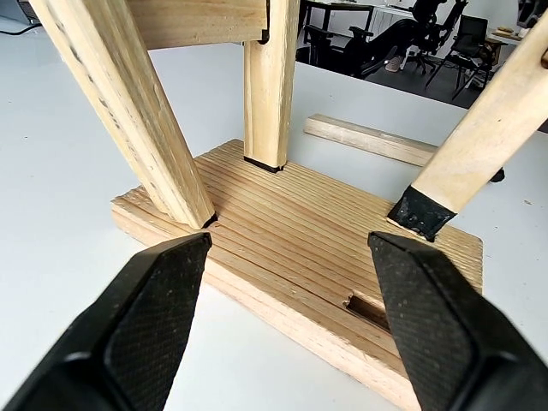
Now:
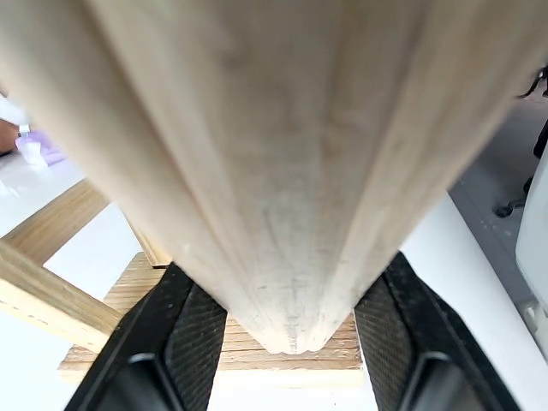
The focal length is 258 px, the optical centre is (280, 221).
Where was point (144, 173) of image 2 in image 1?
out of view
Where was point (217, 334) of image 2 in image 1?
on the gripper
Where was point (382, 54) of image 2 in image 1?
out of view
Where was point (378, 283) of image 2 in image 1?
on the gripper
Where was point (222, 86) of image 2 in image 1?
out of view
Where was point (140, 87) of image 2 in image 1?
out of view
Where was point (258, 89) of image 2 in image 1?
out of view
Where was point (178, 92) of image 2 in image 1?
out of view
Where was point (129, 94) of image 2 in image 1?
out of view
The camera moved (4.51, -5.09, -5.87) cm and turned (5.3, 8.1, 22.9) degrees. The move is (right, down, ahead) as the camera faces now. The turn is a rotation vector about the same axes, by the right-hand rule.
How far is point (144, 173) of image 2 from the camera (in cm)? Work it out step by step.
Same point in image 1: out of view, so can't triangulate
Depth ≈ 4.1 cm
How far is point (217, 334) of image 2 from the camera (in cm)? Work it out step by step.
Same point in image 1: it moves with the camera, so can't triangulate
Depth ≈ 7.5 cm
